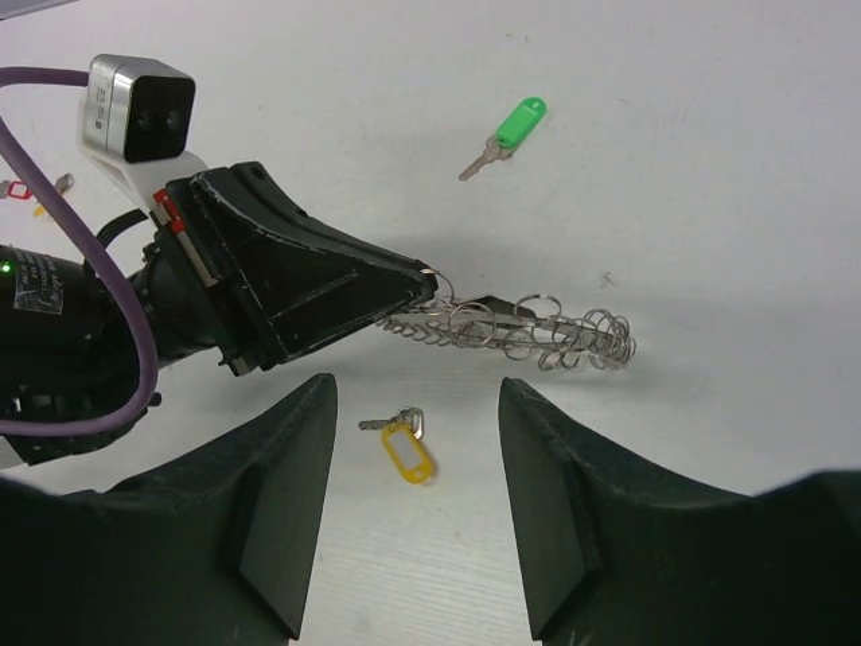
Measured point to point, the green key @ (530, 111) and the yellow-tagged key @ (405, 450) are 27.8 centimetres apart.
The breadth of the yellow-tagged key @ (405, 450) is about 2.3 centimetres.
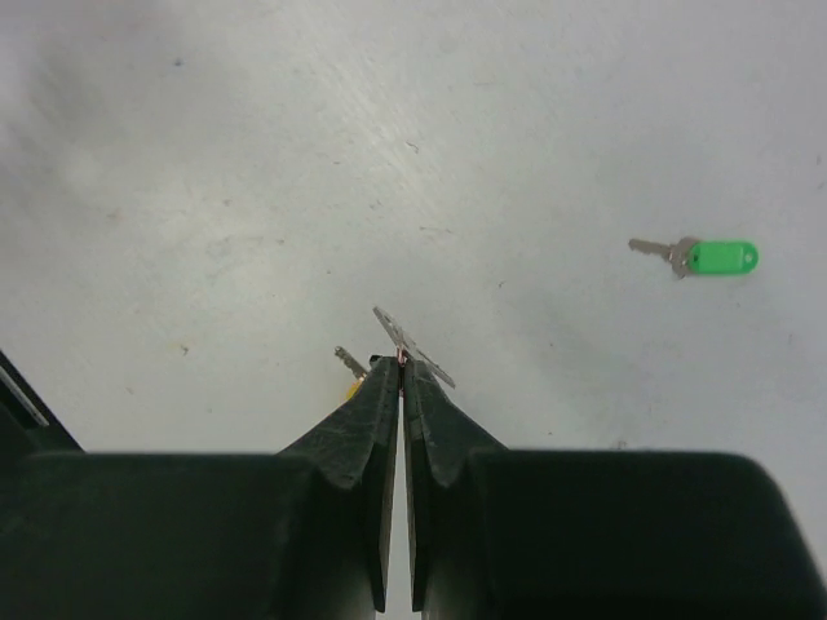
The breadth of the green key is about 2.2 centimetres.
